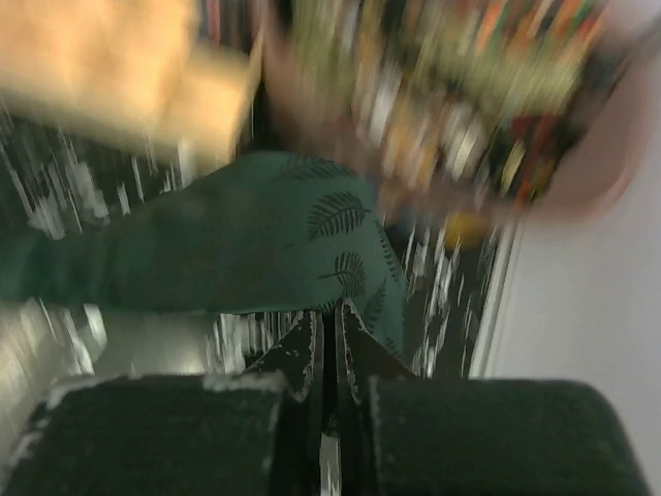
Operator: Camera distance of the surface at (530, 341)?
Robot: About 46.4 cm.
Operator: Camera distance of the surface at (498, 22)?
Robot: About 45.5 cm.
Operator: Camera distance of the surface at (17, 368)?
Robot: About 36.3 cm.
